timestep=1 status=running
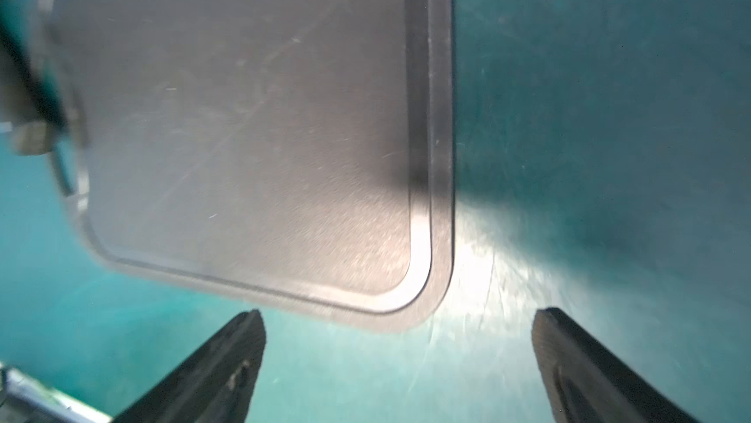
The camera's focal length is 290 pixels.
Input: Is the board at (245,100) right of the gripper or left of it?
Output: Left
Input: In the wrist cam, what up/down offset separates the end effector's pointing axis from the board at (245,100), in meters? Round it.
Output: Up by 0.05 metres
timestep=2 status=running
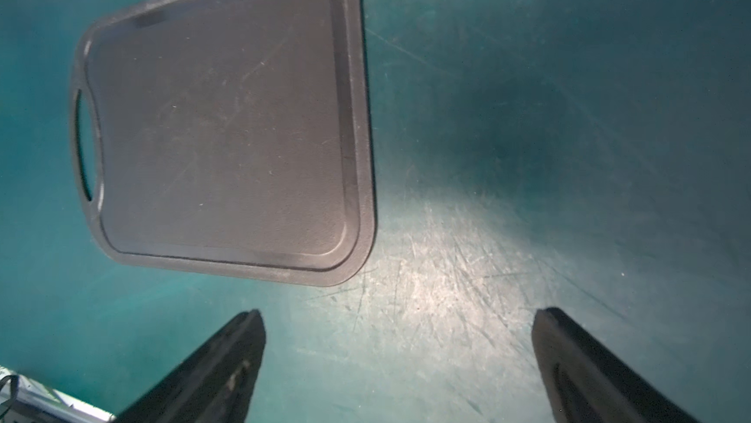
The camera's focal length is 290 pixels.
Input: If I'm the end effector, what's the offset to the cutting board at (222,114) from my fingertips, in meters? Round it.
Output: Left by 0.13 metres / up by 0.03 metres / forward by 0.15 metres
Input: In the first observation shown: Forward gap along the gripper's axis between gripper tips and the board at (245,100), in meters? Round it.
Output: 0.10 metres
